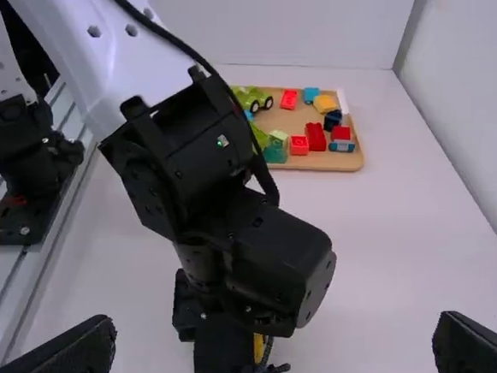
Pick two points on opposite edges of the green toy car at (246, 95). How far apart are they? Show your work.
Actual size ~ 8.9 cm
Endpoints: (232, 87), (269, 109)
Size in the image = sqrt((269 - 232)**2 + (109 - 87)**2) = 43 px
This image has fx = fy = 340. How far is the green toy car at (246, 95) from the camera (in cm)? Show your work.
Depth = focal length * actual size / size in the image = 340 * 8.9 / 43 = 70.4 cm
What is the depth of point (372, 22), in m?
0.813
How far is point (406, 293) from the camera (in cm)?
46.1
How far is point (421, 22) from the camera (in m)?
0.809
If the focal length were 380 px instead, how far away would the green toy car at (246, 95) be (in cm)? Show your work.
Depth = focal length * actual size / size in the image = 380 * 8.9 / 43 = 78.7 cm
